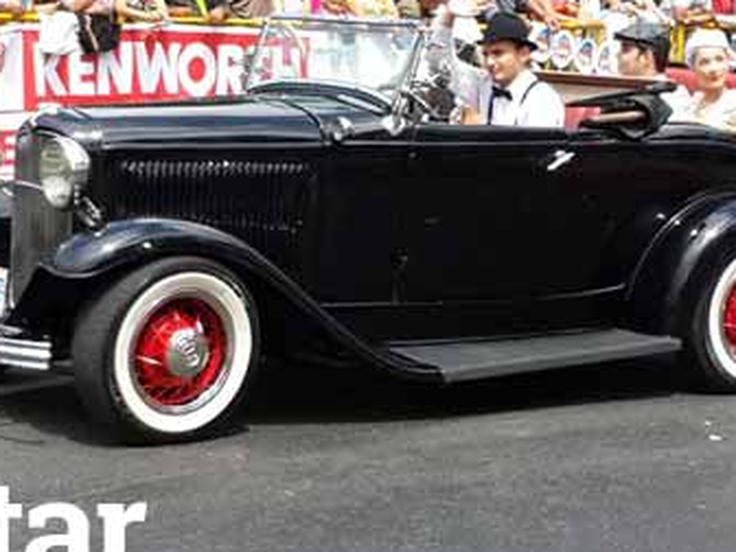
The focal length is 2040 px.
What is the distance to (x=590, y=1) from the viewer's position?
18.4 metres

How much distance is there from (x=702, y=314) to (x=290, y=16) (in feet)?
6.75

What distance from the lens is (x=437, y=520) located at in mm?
6191

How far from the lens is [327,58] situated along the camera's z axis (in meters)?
8.04

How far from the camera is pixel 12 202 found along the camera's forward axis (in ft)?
25.7

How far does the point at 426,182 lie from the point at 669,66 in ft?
8.34

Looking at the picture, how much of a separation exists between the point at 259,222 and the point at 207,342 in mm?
542

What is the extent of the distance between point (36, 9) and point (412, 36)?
21.1ft

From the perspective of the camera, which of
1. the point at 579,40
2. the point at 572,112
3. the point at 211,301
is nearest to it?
the point at 211,301

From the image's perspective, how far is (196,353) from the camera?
23.0 ft

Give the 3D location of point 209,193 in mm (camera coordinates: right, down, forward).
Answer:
(-565, -292, 7255)

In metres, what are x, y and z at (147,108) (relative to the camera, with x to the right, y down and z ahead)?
(-0.80, -0.61, 7.38)

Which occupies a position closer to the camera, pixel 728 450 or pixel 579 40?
pixel 728 450

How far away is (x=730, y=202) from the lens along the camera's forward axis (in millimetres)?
8295

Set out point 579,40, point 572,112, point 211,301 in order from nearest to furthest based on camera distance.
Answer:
point 211,301 < point 572,112 < point 579,40

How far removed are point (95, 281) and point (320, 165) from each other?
101cm

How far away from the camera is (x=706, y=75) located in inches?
353

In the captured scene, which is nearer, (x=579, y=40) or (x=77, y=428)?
(x=77, y=428)

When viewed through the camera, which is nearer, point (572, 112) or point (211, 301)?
point (211, 301)

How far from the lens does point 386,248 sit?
7.66 metres

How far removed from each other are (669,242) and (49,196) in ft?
8.43

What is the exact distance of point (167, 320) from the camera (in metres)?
6.99

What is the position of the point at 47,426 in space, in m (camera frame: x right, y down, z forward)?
(-1.15, 0.54, 7.32)
